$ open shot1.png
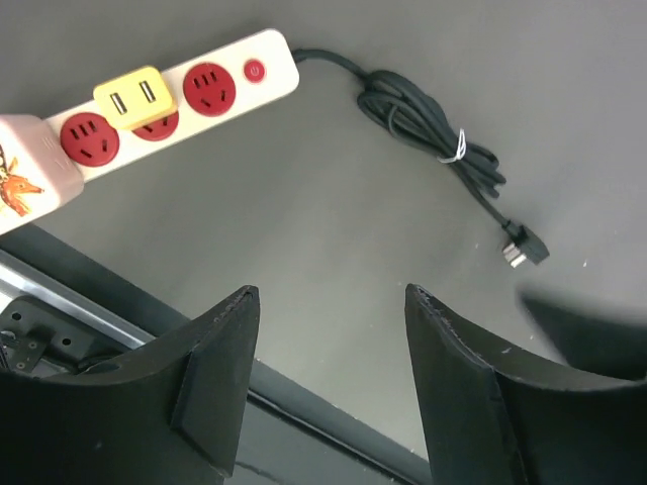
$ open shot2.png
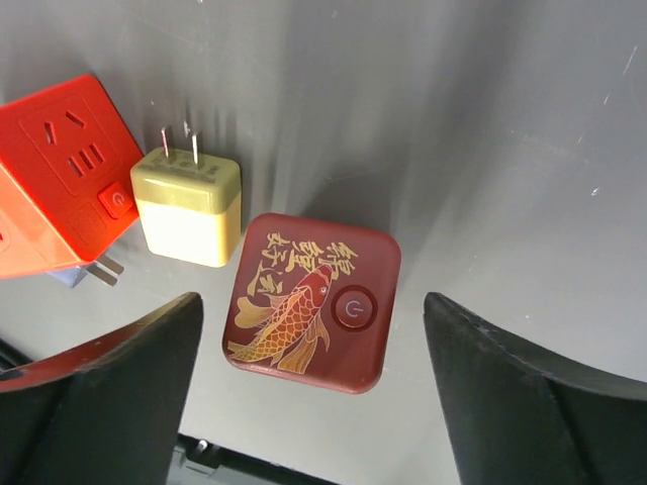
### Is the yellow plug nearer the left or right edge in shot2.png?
left

